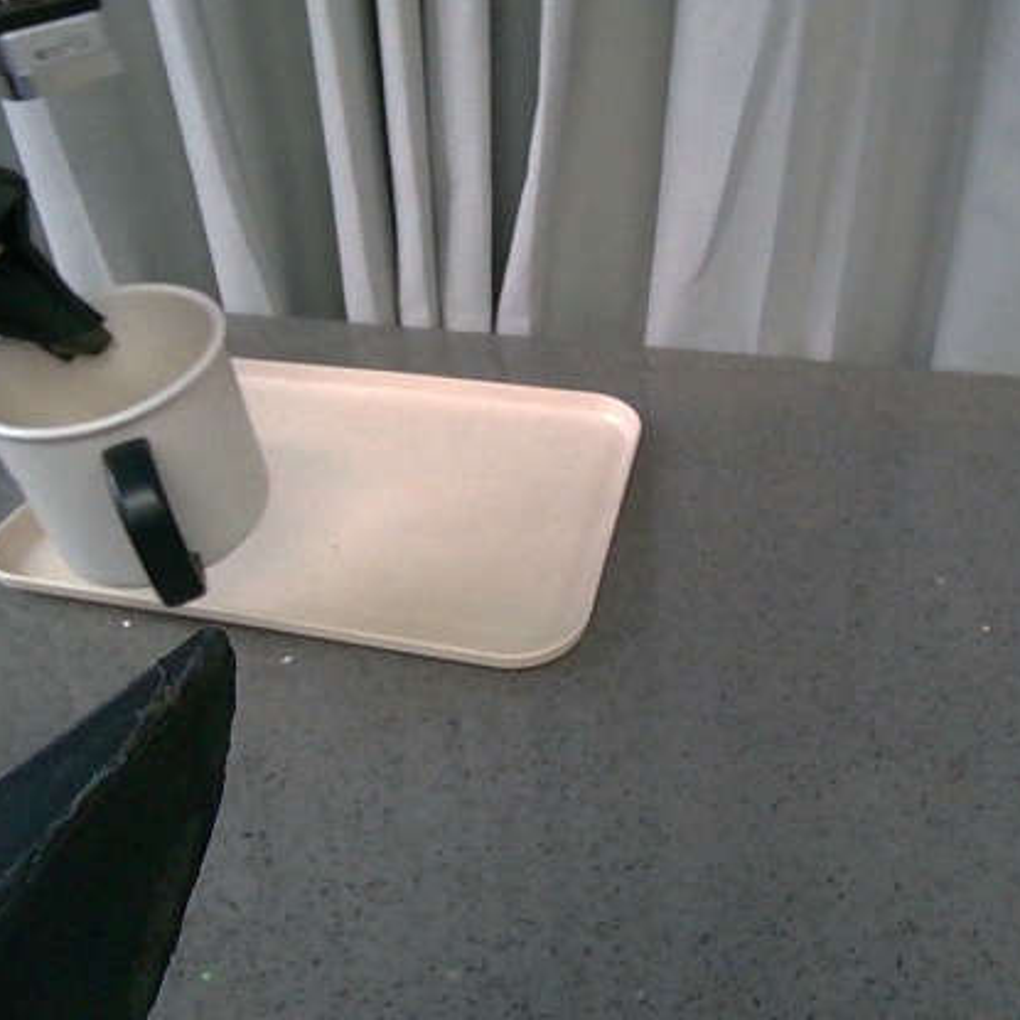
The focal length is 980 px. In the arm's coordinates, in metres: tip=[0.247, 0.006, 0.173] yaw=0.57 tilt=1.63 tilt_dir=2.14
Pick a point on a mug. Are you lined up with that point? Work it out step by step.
Mug: pixel (126, 443)
Spot straight below the gripper: below the picture
Offset right in the picture ~ -0.171 m
Offset up in the picture ~ 0.238 m
Picture right, in the arm's axes = (cos(yaw), sin(yaw)) = (cos(0.57), sin(0.57)) = (0.842, 0.540)
Picture up, in the arm's axes = (-sin(yaw), cos(yaw)) = (-0.540, 0.842)
Move = offset right * picture right + offset up * picture up = -0.171 * (0.842, 0.540) + 0.238 * (-0.540, 0.842) = (-0.273, 0.108) m
New position = tip + move = (0.247, 0.006) + (-0.273, 0.108) = (-0.026, 0.114) m
Length of the move = sqrt((-0.273)**2 + 0.108**2) = 0.294 m
Lined up (within 0.02 m)? 0.294 >= 0.02, so no
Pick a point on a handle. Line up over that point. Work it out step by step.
Handle: pixel (175, 571)
Spot straight below the gripper: below the picture
Offset right in the picture ~ -0.155 m
Offset up in the picture ~ 0.222 m
Picture right, in the arm's axes = (cos(yaw), sin(yaw)) = (cos(0.57), sin(0.57)) = (0.842, 0.540)
Picture up, in the arm's axes = (-sin(yaw), cos(yaw)) = (-0.540, 0.842)
Move = offset right * picture right + offset up * picture up = -0.155 * (0.842, 0.540) + 0.222 * (-0.540, 0.842) = (-0.250, 0.103) m
New position = tip + move = (0.247, 0.006) + (-0.250, 0.103) = (-0.003, 0.109) m
Length of the move = sqrt((-0.250)**2 + 0.103**2) = 0.270 m
Lined up before moving (within 0.02 m)? 0.270 >= 0.02, so no
